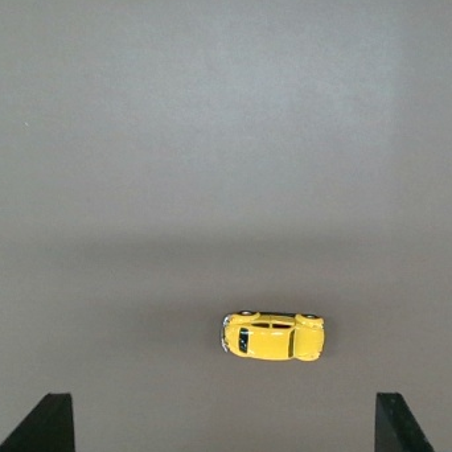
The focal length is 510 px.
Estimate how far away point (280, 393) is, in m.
0.57
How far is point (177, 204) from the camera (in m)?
0.54
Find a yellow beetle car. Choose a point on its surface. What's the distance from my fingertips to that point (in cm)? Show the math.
Where the fingertips would meet: pixel (225, 404), depth: about 16.4 cm
Yellow beetle car: pixel (251, 333), depth: about 52.7 cm
Forward = object depth - fingertip depth = 52.7 - 16.4 = 36.3 cm
Right of the fingertips: about 0.4 cm
Down from the fingertips: about 6.4 cm
Distance = sqrt(forward^2 + right^2 + down^2) = sqrt(36.3^2 + 0.4^2 + 6.4^2) = 36.9 cm
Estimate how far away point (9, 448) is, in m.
0.12
